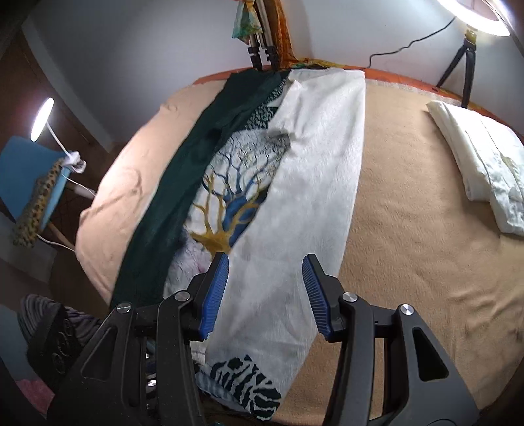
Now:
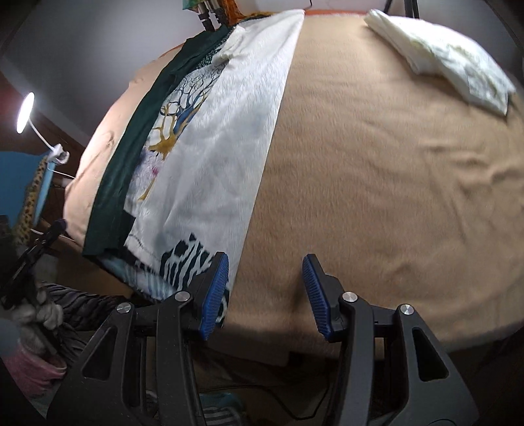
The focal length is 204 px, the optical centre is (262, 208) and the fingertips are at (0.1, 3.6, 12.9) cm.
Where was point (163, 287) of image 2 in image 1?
[213, 385]
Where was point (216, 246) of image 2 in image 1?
[272, 372]
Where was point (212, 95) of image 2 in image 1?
[272, 195]
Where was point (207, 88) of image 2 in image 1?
[263, 174]
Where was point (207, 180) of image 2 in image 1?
[266, 311]
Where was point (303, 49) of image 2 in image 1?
[369, 145]
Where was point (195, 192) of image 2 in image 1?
[253, 320]
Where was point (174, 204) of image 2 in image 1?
[229, 324]
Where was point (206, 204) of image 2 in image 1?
[264, 335]
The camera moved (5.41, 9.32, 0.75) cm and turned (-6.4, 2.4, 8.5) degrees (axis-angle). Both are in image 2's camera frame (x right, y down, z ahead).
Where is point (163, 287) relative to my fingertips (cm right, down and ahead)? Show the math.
In image 1: (213, 385)
Lens distortion: too large to triangulate
Depth by eye ≈ 14.1 cm
Right of the camera ≈ -8.1 cm
Down from the camera ≈ 6.4 cm
Offset = (right, down, depth) - fingertips = (-8.1, 6.4, 14.1) - (0.1, 3.6, 12.9) = (-8.2, 2.8, 1.2) cm
Between the fingers? no
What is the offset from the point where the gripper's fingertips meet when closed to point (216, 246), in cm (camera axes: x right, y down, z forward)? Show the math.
In image 1: (272, 372)
Lens distortion: too large to triangulate
Depth by eye ≈ 13.7 cm
Right of the camera = (x - centre x) · depth / focal length = (216 - 262) · 13.7 / 204 = -3.1 cm
Down from the camera = (y - centre y) · depth / focal length = (246 - 208) · 13.7 / 204 = 2.6 cm
Offset = (right, down, depth) - fingertips = (-3.1, 2.6, 13.7) - (0.1, 3.6, 12.9) = (-3.2, -1.0, 0.8) cm
Between the fingers? maybe
